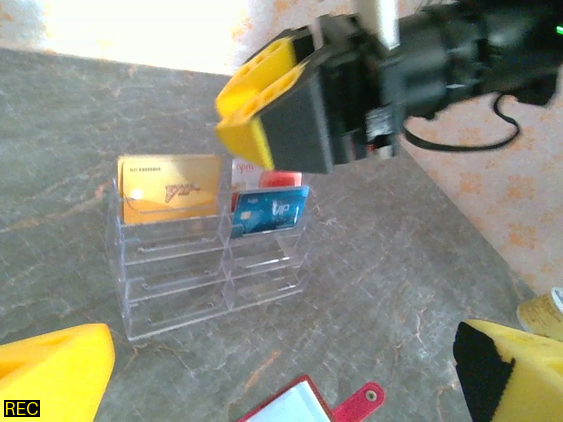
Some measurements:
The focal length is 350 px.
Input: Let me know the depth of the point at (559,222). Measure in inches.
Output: 24.3 inches
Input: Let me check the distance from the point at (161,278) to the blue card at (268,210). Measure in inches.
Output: 5.1 inches
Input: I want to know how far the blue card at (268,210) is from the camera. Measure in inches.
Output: 14.2 inches
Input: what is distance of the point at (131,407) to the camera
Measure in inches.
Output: 10.6 inches
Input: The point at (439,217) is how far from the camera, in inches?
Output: 25.8 inches
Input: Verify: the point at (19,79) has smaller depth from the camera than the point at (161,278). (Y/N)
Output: N
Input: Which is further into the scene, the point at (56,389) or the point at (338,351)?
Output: the point at (338,351)
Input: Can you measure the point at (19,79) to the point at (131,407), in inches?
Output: 17.0 inches
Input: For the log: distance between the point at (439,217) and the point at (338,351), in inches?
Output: 15.5 inches
